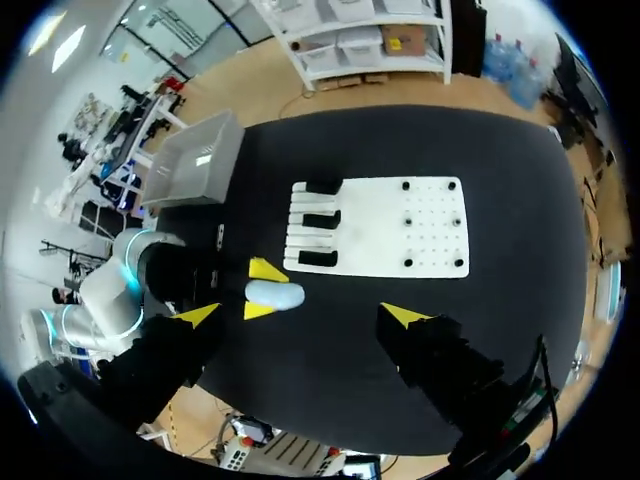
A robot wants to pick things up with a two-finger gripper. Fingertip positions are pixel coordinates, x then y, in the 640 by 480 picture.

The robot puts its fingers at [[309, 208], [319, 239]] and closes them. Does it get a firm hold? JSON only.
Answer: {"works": true}

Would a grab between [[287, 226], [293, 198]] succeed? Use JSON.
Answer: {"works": false, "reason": "misses"}

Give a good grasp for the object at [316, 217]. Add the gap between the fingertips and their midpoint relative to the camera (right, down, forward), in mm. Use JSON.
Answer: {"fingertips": [[324, 235], [326, 210]], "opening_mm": 41, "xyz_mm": [28, -16, 332]}

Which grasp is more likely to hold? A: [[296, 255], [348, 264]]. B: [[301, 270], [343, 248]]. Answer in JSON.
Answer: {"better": "A", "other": "blocked"}

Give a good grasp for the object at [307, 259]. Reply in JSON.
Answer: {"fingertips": [[295, 253], [349, 265]]}

